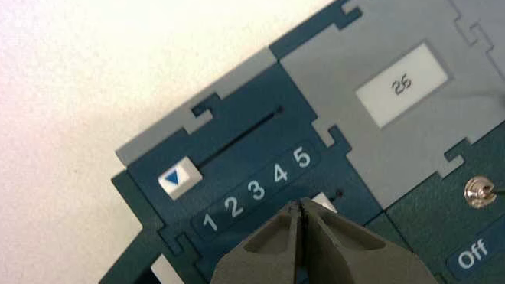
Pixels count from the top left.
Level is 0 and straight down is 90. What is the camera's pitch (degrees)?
86°
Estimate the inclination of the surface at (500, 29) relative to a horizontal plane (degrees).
1°
